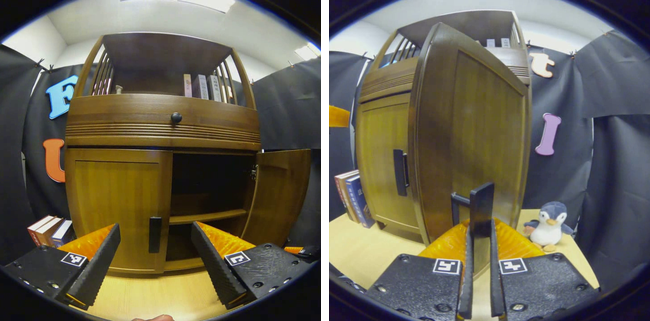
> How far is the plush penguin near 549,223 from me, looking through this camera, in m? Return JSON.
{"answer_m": 0.434}
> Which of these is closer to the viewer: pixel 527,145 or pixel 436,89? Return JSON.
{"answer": "pixel 436,89"}
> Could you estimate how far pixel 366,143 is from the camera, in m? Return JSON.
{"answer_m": 0.346}
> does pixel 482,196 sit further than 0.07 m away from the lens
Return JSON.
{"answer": true}
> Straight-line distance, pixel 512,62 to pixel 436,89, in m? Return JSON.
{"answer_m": 0.284}
